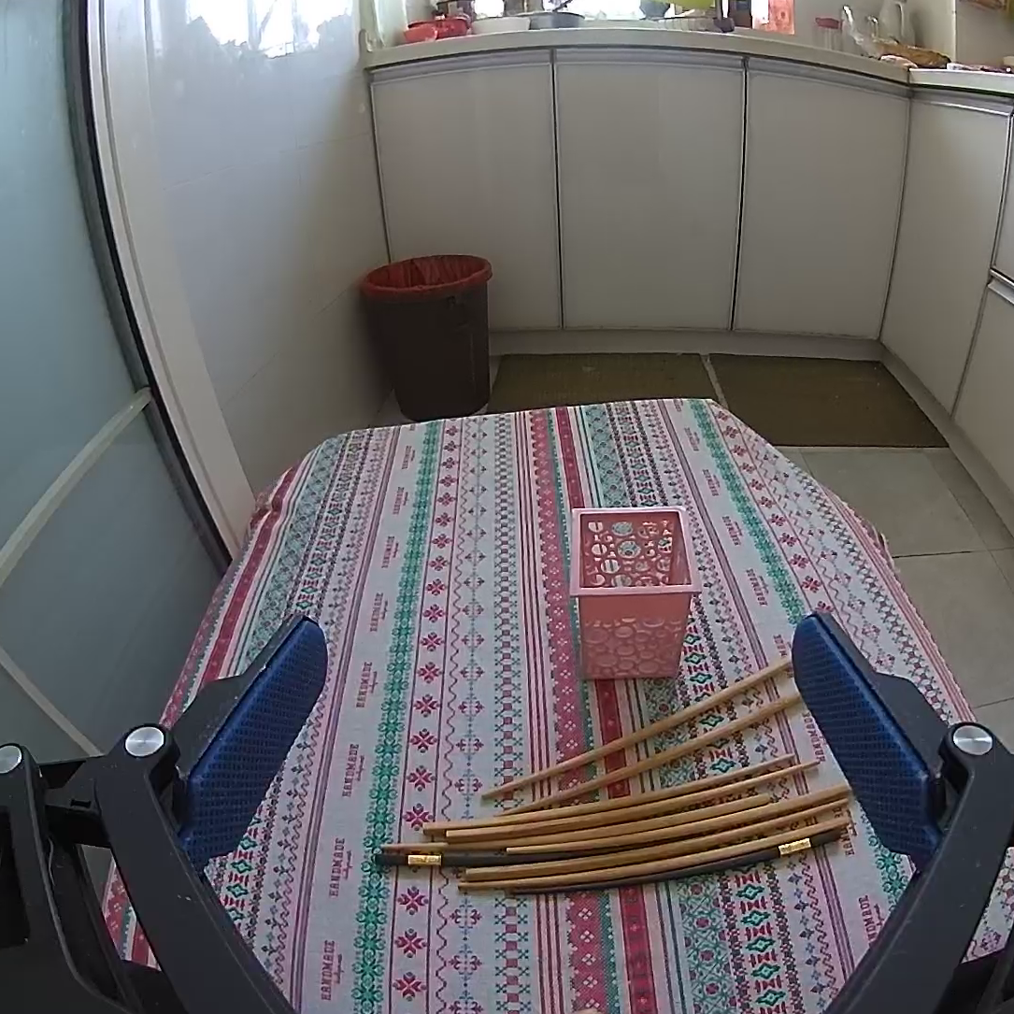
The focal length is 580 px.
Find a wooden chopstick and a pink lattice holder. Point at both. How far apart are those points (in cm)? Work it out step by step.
Wooden chopstick: at (767, 675), depth: about 37.4 cm
Pink lattice holder: at (633, 557), depth: about 40.3 cm
Difference in the image plane: about 12.8 cm
Depth difference = 40.3 - 37.4 = 2.9 cm
Distance = sqrt(difference in the image plane^2 + depth difference^2) = sqrt(12.8^2 + 2.9^2) = 13.1 cm
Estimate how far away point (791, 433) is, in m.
1.110
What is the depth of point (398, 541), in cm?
51.3
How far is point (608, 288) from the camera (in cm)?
127.7
